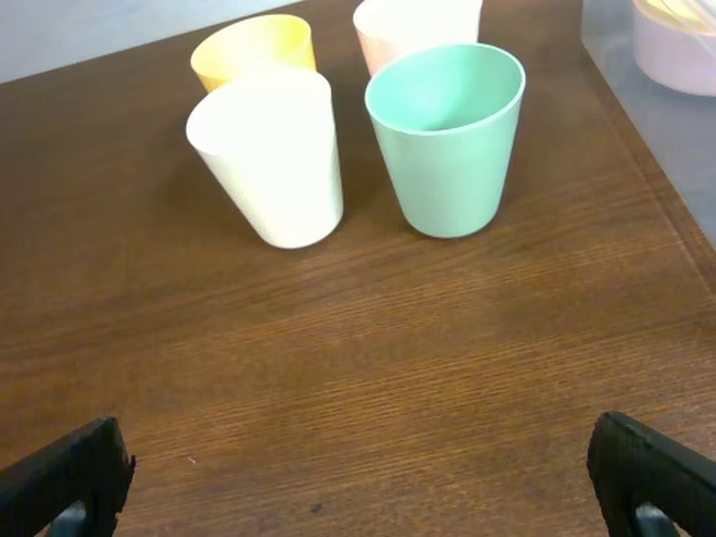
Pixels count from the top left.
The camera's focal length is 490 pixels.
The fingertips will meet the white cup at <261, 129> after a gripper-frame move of 6 centimetres to the left, 2 centimetres up and 22 centimetres forward.
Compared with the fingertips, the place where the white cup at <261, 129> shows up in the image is higher.
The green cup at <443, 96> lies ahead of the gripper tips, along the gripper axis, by 22 centimetres.
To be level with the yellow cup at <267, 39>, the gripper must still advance 29 centimetres.
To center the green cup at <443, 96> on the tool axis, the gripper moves 4 centimetres to the right and 4 centimetres up.
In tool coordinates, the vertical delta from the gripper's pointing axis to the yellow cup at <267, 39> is 7 centimetres up.
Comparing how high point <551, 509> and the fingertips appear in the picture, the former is lower.
